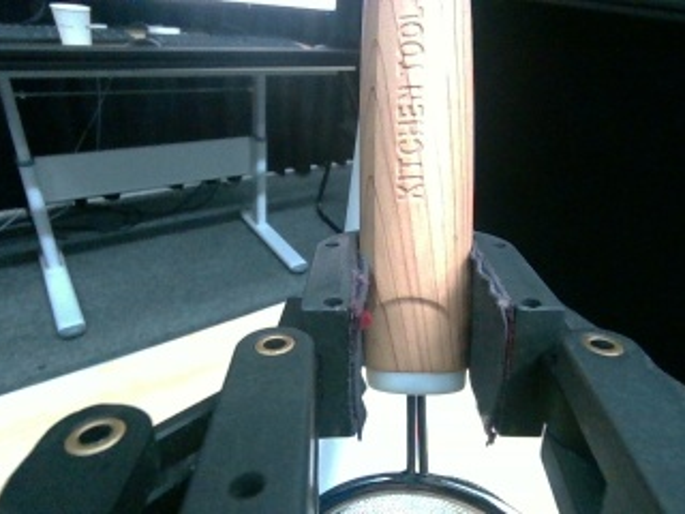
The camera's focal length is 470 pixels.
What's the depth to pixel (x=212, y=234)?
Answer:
roughly 73.3 inches
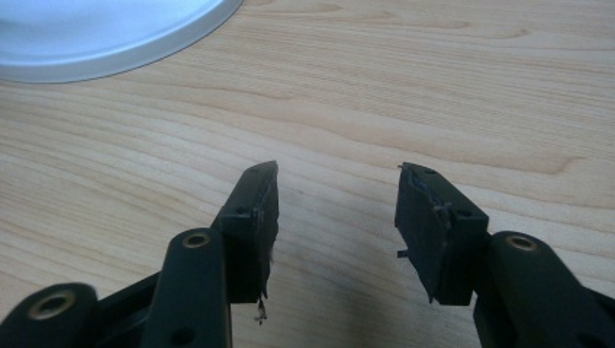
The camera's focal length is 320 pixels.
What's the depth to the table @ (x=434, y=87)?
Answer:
roughly 6.6 inches
